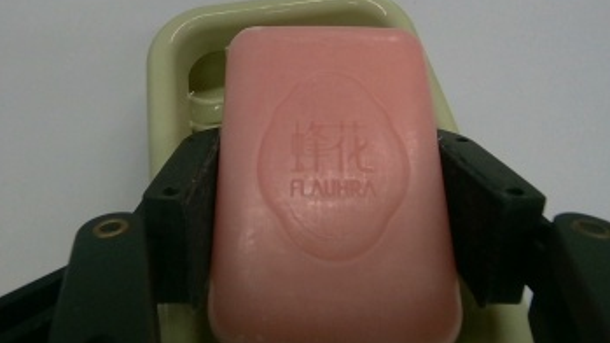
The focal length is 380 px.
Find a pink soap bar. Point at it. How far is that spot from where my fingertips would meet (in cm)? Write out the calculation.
Where the fingertips would meet: pixel (315, 160), depth ~ 11.4 cm
Pink soap bar: pixel (332, 270), depth ~ 6.8 cm
Forward = object depth - fingertip depth = 6.8 - 11.4 = -4.6 cm
Right of the fingertips ~ -0.1 cm
Down from the fingertips ~ 1.7 cm
Total distance = sqrt(forward**2 + right**2 + down**2) = sqrt((-4.6)**2 + (-0.1)**2 + 1.7**2) = 4.9 cm
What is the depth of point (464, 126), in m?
0.142
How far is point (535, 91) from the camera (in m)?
0.149
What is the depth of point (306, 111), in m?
0.077
